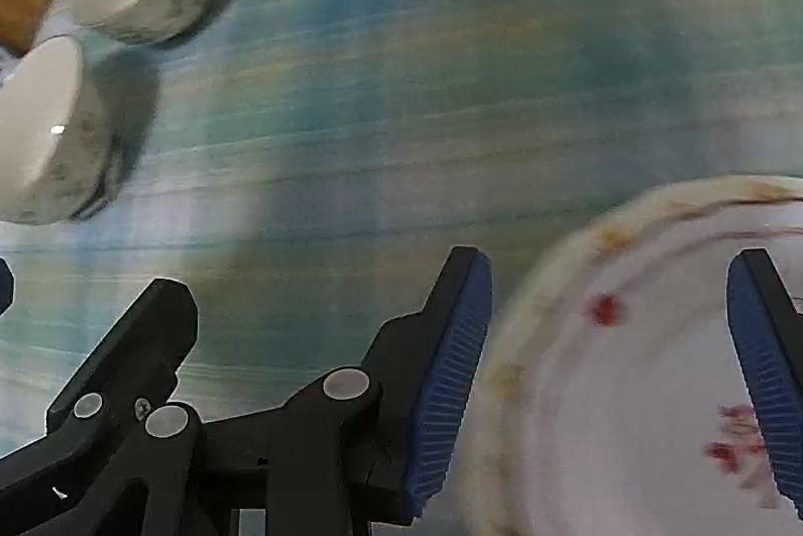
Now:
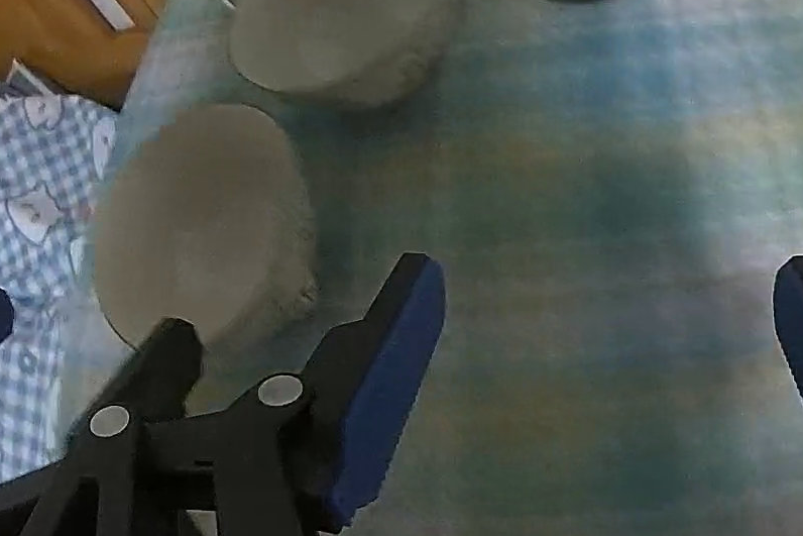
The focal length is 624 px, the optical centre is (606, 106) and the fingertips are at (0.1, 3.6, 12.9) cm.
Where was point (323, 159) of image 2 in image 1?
[139, 82]
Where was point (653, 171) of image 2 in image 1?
[352, 75]
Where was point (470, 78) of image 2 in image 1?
[246, 7]
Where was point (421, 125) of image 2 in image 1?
[205, 49]
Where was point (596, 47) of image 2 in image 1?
out of view
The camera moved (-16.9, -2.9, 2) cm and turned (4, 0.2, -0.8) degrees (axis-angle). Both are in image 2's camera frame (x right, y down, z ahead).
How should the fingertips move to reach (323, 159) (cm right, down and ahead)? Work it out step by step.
Same point in image 1: (139, 82)
Lens distortion: too large to triangulate
Depth by eye: about 32.8 cm
Right of the camera: about -16.1 cm
Down from the camera: about 3.0 cm
Offset = (right, down, depth) - fingertips = (-16.1, 3.0, 32.8) - (0.1, 3.6, 12.9) = (-16.2, -0.6, 19.9) cm
Between the fingers? no
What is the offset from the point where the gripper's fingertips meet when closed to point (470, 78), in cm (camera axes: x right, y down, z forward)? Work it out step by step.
Same point in image 1: (246, 7)
Lens distortion: too large to triangulate
Depth by eye: about 35.3 cm
Right of the camera = (x - centre x) * depth / focal length = (470 - 606) * 35.3 / 624 = -7.7 cm
Down from the camera = (y - centre y) * depth / focal length = (78 - 106) * 35.3 / 624 = -1.6 cm
Offset = (right, down, depth) - fingertips = (-7.7, -1.6, 35.3) - (0.1, 3.6, 12.9) = (-7.8, -5.2, 22.4) cm
Between the fingers? no
